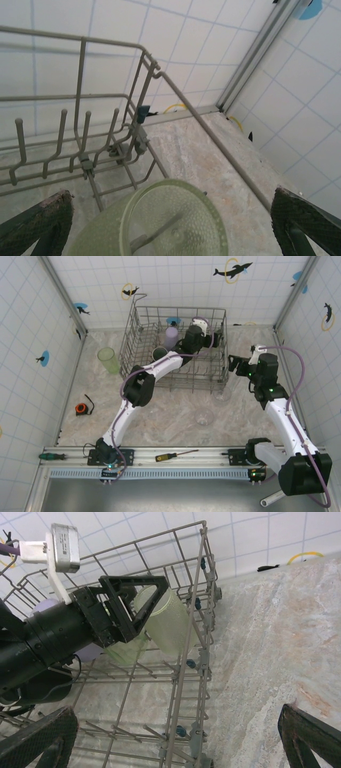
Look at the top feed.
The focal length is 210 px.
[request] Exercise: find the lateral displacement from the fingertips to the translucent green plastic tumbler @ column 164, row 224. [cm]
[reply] 0.4 cm to the left
